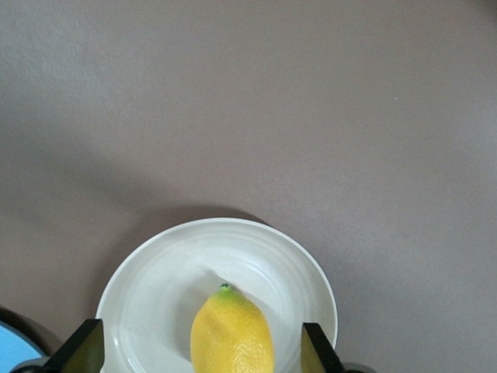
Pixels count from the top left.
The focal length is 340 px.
am i left of the lemon
Answer:
Yes
What is the up/down distance the TCP must travel in the tool frame to align with the lemon, in centimeters? Leave out the unit. Use signs: + is up.
Answer:
-4.0
How far must I push the gripper forward so the fingertips line up with the lemon, in centimeters? Leave out the unit.
Answer:
6.8
